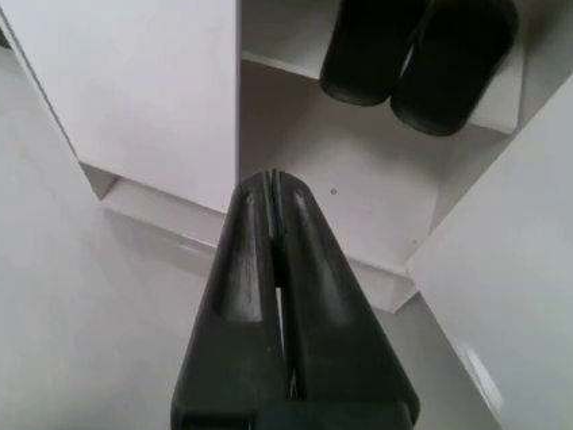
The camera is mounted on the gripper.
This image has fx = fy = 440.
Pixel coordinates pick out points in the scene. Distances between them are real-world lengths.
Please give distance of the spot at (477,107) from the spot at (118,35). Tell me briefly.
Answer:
Around 15.0 inches.
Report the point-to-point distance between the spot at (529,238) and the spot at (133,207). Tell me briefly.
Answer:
roughly 24.5 inches
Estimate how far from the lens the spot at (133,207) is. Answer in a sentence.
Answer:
That's 31.3 inches.
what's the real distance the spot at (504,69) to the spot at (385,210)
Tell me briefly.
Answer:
Best guess: 10.0 inches.
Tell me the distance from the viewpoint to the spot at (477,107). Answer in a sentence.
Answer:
It's about 19.2 inches away.
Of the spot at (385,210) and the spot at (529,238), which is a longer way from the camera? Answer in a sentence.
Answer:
It would be the spot at (385,210).
